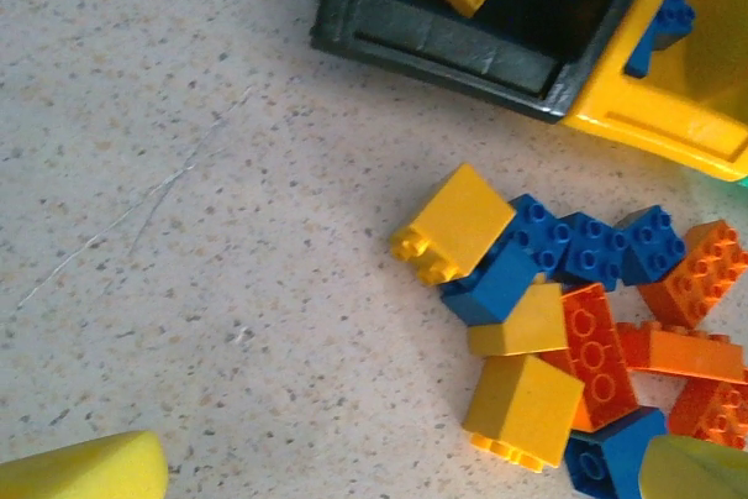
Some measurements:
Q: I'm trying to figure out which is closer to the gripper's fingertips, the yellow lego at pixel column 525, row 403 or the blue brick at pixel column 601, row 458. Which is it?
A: the yellow lego
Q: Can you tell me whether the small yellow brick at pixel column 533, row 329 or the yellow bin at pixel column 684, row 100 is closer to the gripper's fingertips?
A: the small yellow brick
